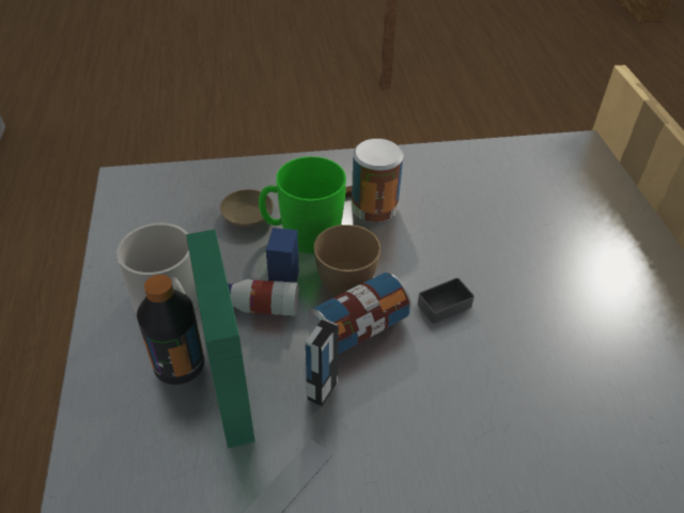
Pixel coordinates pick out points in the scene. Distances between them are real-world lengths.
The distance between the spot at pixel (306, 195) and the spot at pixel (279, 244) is 0.16 m.
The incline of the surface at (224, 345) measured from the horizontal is 90°.
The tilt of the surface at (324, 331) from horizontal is 1°.
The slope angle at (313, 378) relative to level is 90°.
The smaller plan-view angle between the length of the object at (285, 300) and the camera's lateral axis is 4°.
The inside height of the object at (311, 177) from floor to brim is 0.10 m.
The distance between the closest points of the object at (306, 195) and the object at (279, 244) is 0.03 m.
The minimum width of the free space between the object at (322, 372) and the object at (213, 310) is 0.07 m.
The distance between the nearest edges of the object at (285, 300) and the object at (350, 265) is 0.03 m.
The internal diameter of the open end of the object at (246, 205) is 0.08 m.
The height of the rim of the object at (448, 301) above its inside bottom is 0.02 m.
